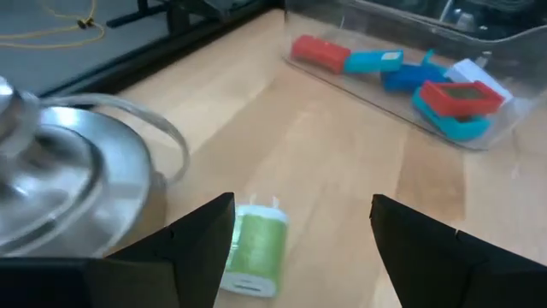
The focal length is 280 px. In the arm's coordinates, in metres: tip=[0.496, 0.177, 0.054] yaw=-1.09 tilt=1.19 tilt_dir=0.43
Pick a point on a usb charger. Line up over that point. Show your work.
Usb charger: pixel (255, 248)
Going straight down, the gripper lands at: (288, 250)
Offset right in the picture: about -0.016 m
Offset up in the picture: about -0.003 m
Picture right, in the arm's axes = (cos(yaw), sin(yaw)) = (cos(-1.09), sin(-1.09)) = (0.462, -0.887)
Picture up, in the arm's axes = (-sin(yaw), cos(yaw)) = (0.887, 0.462)
Move = offset right * picture right + offset up * picture up = -0.016 * (0.462, -0.887) + (-0.003) * (0.887, 0.462) = (-0.010, 0.013) m
Target = tip + move = (0.496, 0.177) + (-0.010, 0.013) = (0.486, 0.190) m
Distance to move = sqrt((-0.010)^2 + 0.013^2) = 0.016 m
Lined up before moving (within 0.02 m)? 0.016 < 0.02, so yes
